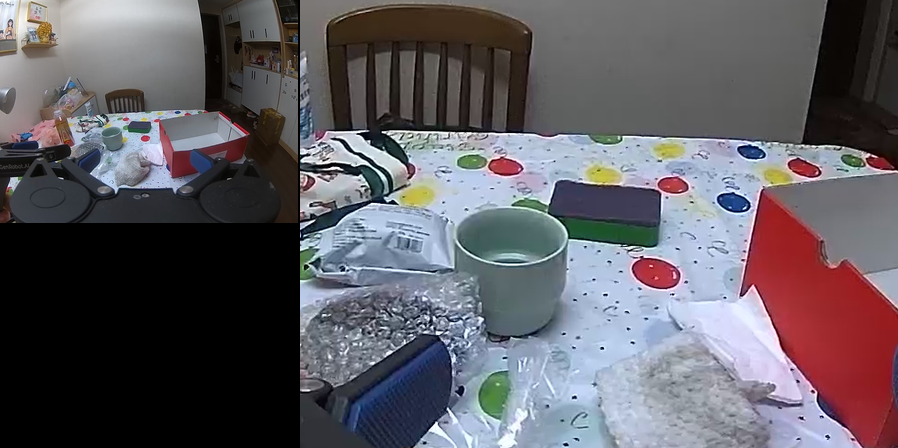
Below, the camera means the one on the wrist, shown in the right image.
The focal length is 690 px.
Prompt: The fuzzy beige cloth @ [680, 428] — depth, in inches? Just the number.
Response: 15.2

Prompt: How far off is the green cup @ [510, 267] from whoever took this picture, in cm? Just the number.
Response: 45.3

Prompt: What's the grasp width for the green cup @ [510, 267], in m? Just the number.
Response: 0.076

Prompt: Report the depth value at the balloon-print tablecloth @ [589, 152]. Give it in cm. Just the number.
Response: 80.8

